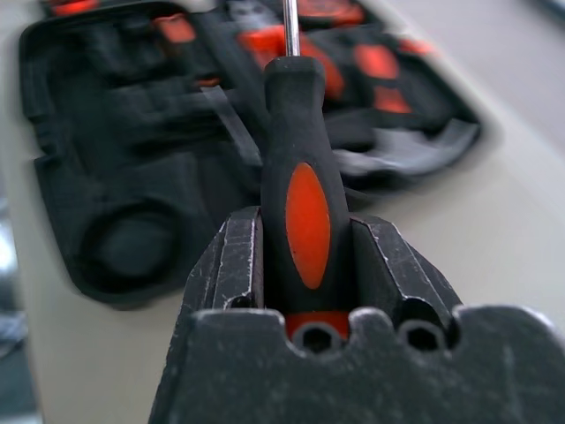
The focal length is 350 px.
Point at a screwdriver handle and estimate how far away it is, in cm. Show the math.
Location: (305, 214)
Opposite edges: (261, 188), (341, 180)
Size in pixels = sqrt((341 - 261)**2 + (188 - 180)**2) = 80 px
True size ~ 2.0 cm
Distance from the camera = focal length * true size / size in pixels = 350 * 2.0 / 80 = 8.8 cm
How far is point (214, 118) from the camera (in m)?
0.243
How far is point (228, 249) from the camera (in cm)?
6.8
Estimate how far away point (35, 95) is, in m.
0.228
